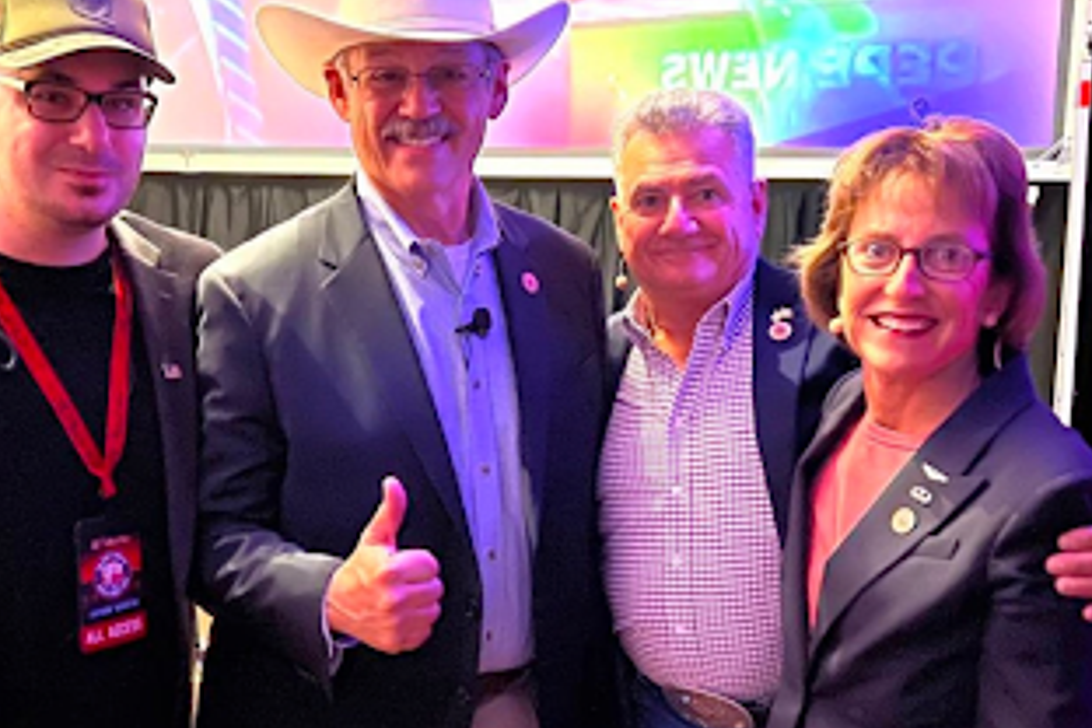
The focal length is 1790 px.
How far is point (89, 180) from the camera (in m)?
1.94
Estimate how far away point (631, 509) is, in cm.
204.0
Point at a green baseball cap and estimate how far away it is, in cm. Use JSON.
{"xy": [61, 15], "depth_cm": 195.5}
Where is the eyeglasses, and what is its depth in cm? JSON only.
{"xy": [78, 103], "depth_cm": 196.6}
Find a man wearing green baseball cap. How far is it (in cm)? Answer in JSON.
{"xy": [33, 558], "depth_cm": 191.3}
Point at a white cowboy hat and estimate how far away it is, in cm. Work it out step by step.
Position in the image: (407, 5)
Endpoints: (257, 19), (565, 1)
Size in pixels = sqrt((565 - 257)**2 + (19 - 1)**2) = 309 px
Actual size ~ 35.5 cm
Depth = focal length * actual size / size in pixels = 1790 * 35.5 / 309 = 205.6 cm
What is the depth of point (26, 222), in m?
1.97
